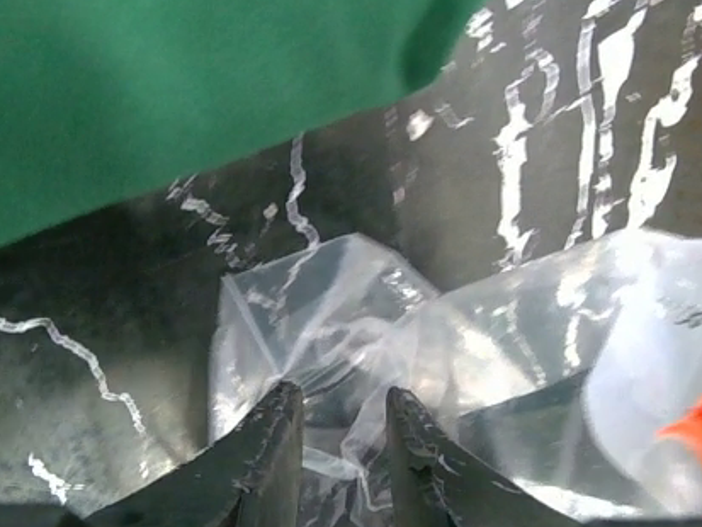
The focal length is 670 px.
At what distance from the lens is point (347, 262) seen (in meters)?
0.17

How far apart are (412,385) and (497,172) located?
68 mm

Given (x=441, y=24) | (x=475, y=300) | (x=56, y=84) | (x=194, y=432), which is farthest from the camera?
(x=475, y=300)

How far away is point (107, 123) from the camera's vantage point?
0.10 metres

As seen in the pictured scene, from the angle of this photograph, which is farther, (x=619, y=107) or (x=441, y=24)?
(x=619, y=107)

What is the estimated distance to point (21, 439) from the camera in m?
0.14

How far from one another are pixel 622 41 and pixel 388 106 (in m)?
0.09

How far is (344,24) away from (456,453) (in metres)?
0.08

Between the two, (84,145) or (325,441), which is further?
(325,441)

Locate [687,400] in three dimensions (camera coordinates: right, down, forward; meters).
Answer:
(0.079, 0.032, 0.152)

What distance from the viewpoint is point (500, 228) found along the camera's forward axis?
205 millimetres

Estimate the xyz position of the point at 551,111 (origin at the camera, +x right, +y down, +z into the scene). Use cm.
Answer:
(6.0, -4.5, 20.1)

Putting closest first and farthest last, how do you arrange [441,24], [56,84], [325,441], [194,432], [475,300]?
[56,84]
[441,24]
[194,432]
[325,441]
[475,300]

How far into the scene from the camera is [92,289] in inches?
5.37

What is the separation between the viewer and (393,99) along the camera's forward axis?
153 mm

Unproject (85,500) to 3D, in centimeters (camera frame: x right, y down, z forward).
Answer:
(-6.2, 5.6, 15.1)

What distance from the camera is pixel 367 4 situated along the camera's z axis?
128mm

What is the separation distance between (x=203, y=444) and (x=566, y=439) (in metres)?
0.10

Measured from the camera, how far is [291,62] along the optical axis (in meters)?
0.12

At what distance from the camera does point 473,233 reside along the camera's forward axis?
0.20m

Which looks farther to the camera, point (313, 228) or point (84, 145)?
point (313, 228)

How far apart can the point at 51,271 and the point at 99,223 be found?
1.3cm

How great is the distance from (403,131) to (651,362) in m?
0.09
